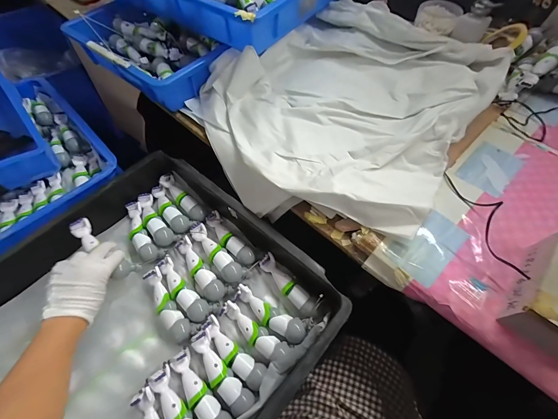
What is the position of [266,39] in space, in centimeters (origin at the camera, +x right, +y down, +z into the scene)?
(-2.5, -33.2, 52.7)

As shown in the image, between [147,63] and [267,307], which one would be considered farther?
[147,63]

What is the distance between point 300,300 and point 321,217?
14.2 centimetres

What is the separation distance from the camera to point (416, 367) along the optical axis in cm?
121.2

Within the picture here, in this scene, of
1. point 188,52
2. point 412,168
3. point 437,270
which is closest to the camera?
point 437,270

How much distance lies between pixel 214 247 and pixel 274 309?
0.16 metres

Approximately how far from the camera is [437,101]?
0.48 metres

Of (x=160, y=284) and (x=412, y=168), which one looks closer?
(x=412, y=168)

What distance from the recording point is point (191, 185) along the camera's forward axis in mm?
563

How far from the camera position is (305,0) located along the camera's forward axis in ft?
1.81

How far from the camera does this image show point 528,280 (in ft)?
1.04

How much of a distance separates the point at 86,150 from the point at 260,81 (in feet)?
1.52

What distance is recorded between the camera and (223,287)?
0.47m

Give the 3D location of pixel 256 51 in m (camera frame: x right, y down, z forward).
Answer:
(-0.045, -0.312, 0.529)

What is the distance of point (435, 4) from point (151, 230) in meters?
0.80

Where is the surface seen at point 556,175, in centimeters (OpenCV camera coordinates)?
(43.7, -5.4, 42.4)

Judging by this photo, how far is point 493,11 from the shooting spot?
1.786 feet

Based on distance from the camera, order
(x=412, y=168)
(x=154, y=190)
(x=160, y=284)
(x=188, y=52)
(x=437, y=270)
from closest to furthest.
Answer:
1. (x=437, y=270)
2. (x=412, y=168)
3. (x=160, y=284)
4. (x=154, y=190)
5. (x=188, y=52)

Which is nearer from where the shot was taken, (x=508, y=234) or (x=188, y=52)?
(x=508, y=234)

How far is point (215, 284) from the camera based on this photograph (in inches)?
18.64

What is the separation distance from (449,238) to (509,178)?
161 millimetres

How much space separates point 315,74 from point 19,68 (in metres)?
1.26

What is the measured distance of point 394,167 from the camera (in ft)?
1.44
